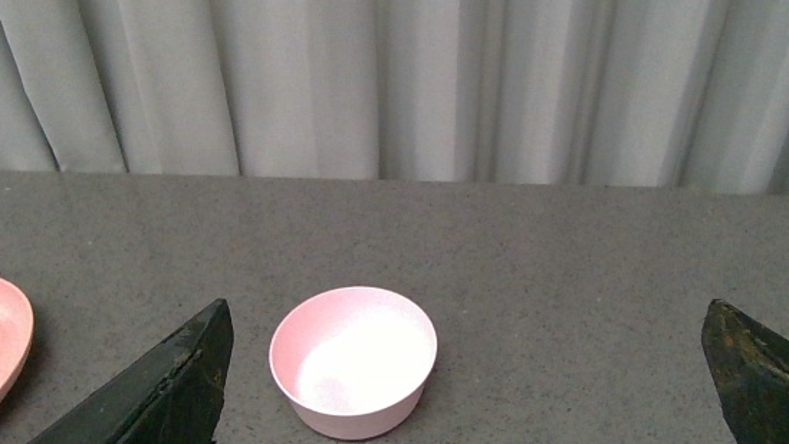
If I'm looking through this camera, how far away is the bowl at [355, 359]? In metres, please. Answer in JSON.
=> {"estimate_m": 0.463}
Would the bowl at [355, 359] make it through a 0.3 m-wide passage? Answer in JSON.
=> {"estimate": true}
